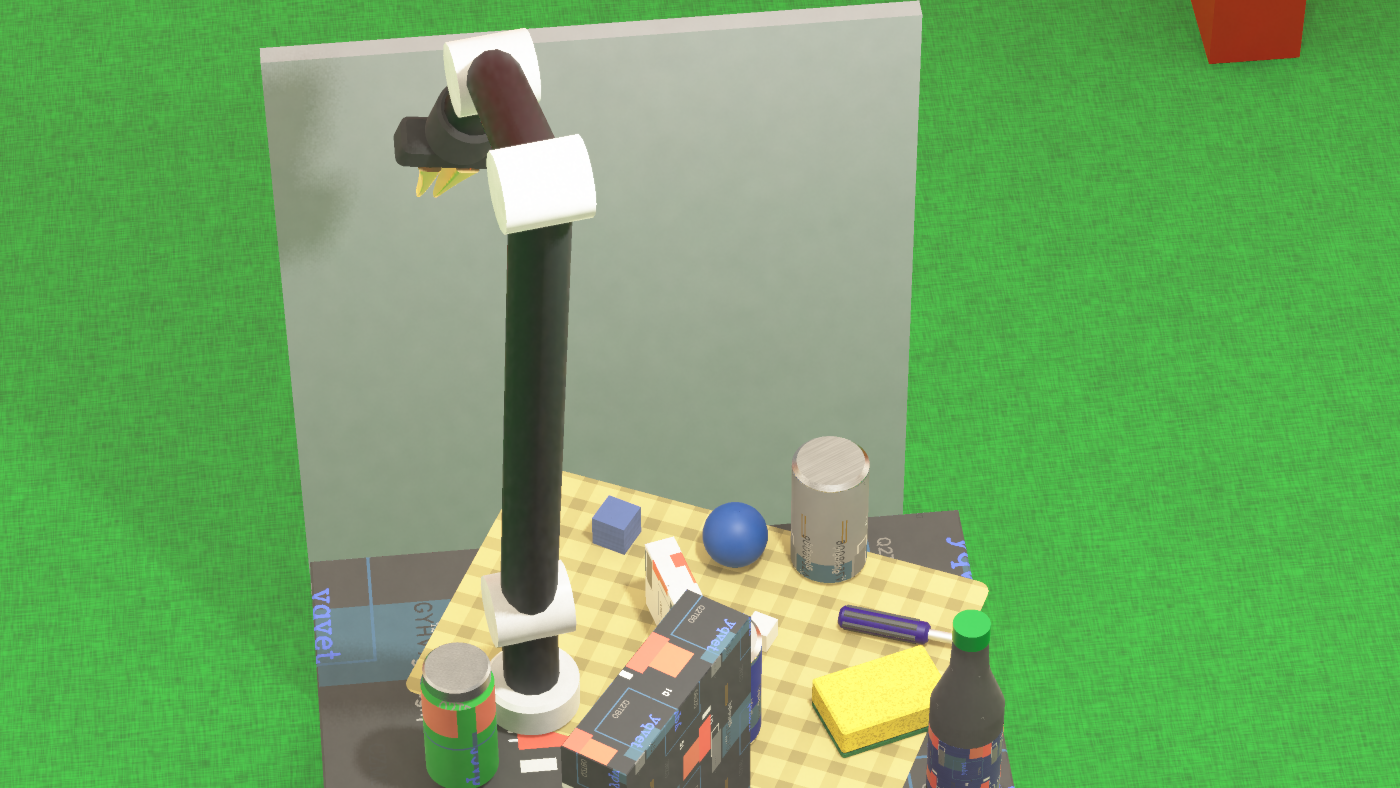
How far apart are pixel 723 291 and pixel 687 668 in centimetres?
83.6

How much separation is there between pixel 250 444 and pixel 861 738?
4.243 ft

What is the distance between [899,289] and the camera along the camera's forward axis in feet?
13.970

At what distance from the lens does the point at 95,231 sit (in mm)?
5100

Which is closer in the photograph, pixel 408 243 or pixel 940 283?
pixel 408 243

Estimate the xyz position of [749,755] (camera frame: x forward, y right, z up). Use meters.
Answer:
(3.611, 0.039, -0.288)

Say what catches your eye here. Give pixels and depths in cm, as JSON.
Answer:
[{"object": "block", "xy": [616, 525], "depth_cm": 390.4}, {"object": "screwdriver", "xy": [889, 626], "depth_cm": 383.8}]

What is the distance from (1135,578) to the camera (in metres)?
4.717

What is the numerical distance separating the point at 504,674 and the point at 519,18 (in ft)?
5.667

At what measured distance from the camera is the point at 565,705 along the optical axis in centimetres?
376.4

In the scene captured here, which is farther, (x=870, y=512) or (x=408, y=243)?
(x=870, y=512)

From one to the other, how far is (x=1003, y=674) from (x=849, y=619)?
31.69 inches

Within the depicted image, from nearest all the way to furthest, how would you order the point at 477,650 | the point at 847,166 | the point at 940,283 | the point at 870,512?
the point at 477,650 → the point at 847,166 → the point at 870,512 → the point at 940,283

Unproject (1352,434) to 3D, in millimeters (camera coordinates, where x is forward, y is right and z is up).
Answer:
(4864, 701, -43)

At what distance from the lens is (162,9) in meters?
5.373

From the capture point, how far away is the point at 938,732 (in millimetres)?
3617

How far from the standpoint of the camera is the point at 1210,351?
495.5 centimetres

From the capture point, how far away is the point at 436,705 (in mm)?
3661
